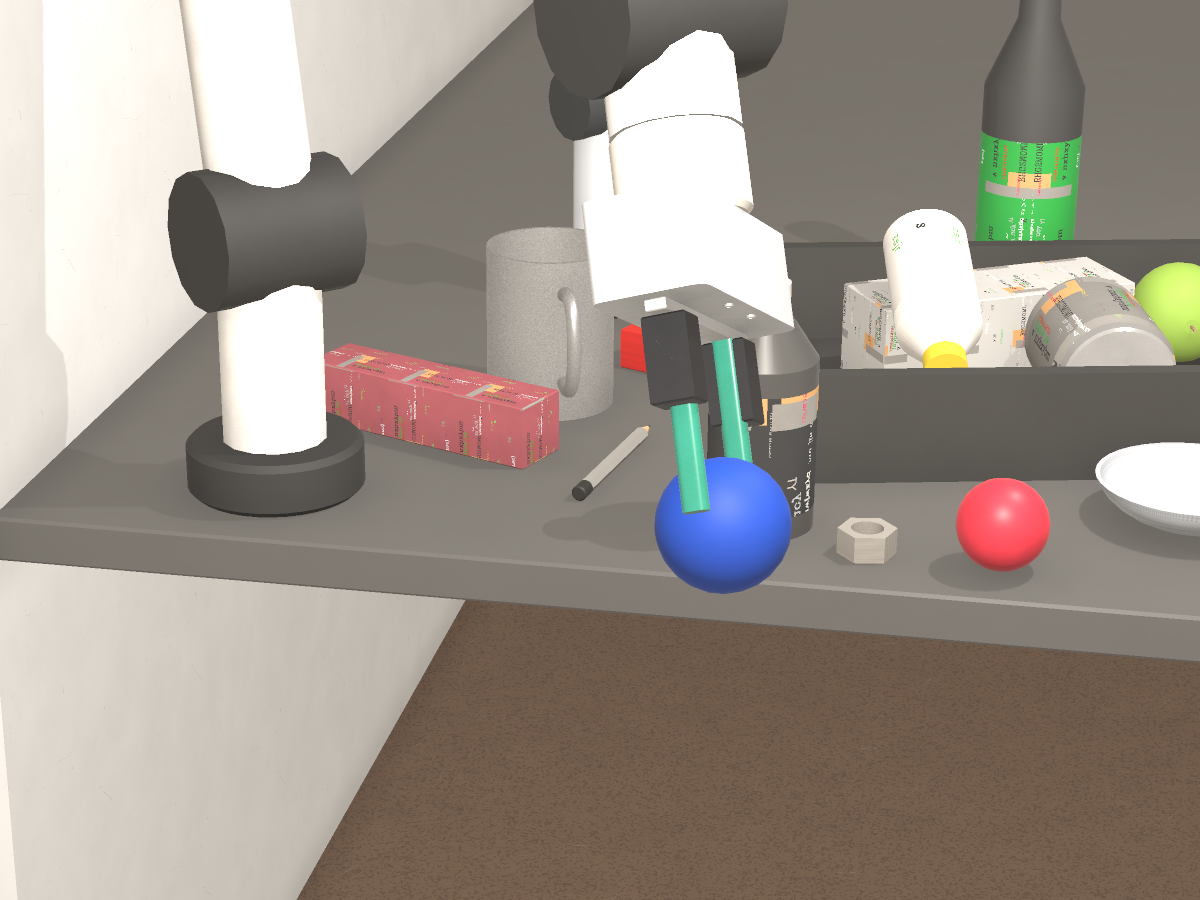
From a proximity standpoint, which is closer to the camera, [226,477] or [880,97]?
[226,477]

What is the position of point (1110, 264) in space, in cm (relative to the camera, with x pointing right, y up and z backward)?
(38.7, 14.1, -196.0)

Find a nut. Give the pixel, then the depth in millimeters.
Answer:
[867,540], 1574 millimeters

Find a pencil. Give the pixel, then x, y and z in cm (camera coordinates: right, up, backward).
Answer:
(610, 463), at (0.7, -0.9, -170.8)

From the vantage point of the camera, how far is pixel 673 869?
2460mm

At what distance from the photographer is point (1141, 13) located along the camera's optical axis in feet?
10.244

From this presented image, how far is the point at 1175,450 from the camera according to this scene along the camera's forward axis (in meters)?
1.696

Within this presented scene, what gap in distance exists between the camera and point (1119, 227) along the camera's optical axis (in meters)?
2.265

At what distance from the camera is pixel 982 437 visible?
5.563 ft

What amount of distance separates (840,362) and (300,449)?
0.460 m

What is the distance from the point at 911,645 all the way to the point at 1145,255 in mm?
1034

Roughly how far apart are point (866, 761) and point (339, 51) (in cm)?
91.2

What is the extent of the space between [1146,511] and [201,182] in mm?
616

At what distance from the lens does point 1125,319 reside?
1750 millimetres

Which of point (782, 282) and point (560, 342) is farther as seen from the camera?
point (560, 342)

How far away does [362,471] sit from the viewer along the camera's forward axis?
1677 millimetres

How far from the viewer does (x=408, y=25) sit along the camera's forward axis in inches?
101.24

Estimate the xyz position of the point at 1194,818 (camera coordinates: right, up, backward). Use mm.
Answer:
(588, -365, -2560)

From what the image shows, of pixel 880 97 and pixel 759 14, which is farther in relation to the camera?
pixel 880 97
